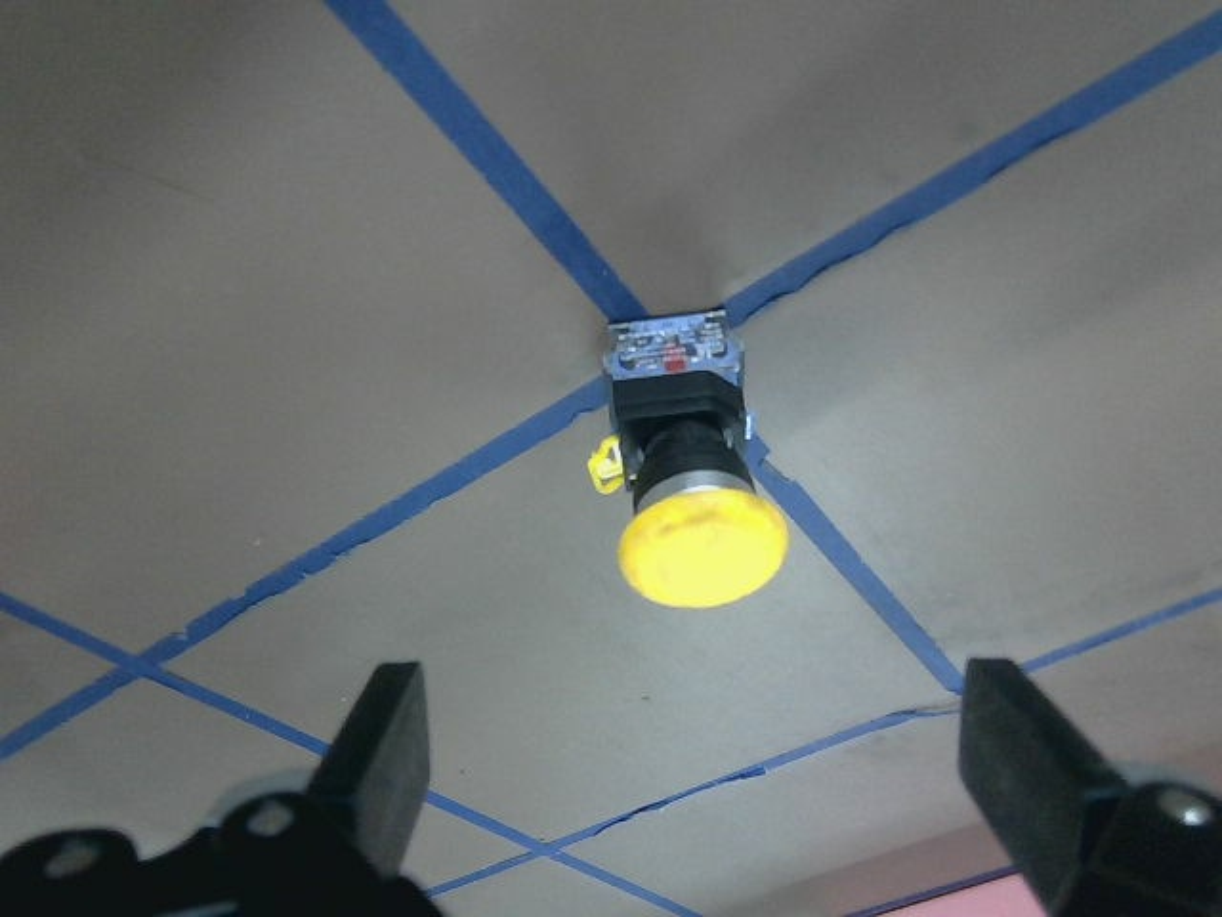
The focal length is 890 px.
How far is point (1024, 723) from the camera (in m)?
0.119
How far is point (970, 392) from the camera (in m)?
0.269
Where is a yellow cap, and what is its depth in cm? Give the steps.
Position in the image: (701, 549)
Edges: (619, 548), (785, 548)
Apparent size = 785 − 619 = 166 px
Physical size ≈ 3.7 cm
Depth = focal length × physical size ÷ apparent size = 890 × 3.7 ÷ 166 = 19.8 cm
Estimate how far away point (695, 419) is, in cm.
21.9
